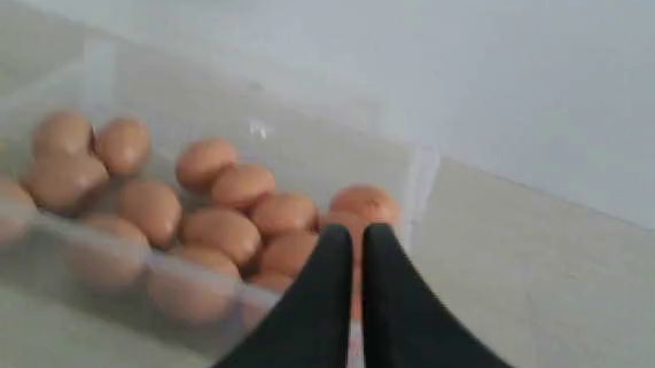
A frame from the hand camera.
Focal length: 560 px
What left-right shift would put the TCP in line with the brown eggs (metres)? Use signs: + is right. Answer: -0.092
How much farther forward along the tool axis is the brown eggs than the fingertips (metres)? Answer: 0.287
